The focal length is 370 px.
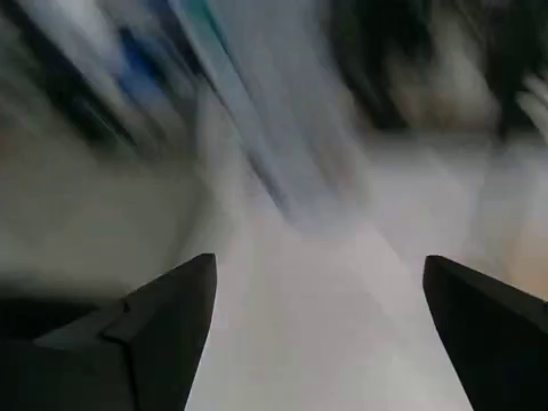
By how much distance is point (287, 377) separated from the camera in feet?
0.815

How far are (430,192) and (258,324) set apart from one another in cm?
24.4

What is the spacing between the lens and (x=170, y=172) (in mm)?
475

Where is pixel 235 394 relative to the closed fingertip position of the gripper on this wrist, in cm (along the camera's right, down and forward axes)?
(-3.9, 10.6, 13.4)

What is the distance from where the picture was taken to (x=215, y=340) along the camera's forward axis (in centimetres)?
27.6

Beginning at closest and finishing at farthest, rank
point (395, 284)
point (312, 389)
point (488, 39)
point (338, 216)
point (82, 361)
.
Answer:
point (82, 361) < point (312, 389) < point (395, 284) < point (338, 216) < point (488, 39)

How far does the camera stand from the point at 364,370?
248 millimetres

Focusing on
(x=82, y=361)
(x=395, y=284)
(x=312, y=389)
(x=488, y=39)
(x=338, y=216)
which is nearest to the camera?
(x=82, y=361)

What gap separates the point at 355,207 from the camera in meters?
0.390

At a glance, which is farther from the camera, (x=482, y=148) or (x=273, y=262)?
(x=482, y=148)

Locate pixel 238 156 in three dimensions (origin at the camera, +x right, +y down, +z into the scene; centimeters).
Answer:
(-4.7, -6.4, 49.1)

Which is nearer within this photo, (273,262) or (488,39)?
(273,262)

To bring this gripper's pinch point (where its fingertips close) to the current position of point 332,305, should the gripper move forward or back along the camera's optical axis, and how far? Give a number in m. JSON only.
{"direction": "forward", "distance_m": 0.183}

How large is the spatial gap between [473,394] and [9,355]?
8.9cm

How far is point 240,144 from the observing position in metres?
0.520

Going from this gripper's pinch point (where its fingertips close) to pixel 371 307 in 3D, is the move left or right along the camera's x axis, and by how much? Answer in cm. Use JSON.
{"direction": "right", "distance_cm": 6.4}

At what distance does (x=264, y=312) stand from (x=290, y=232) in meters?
0.097

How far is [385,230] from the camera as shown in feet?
1.177

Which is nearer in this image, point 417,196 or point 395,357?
point 395,357

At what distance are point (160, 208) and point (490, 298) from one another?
0.381 m

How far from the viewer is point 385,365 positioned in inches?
9.82

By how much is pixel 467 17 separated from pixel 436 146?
166mm

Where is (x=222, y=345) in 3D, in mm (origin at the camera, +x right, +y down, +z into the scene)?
(-38, 103, 272)

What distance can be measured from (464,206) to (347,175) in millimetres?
131

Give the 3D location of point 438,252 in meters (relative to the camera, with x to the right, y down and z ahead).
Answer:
(0.150, 0.043, 0.329)

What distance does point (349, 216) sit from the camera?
37.8cm

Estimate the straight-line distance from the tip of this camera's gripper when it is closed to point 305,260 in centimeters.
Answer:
22.7
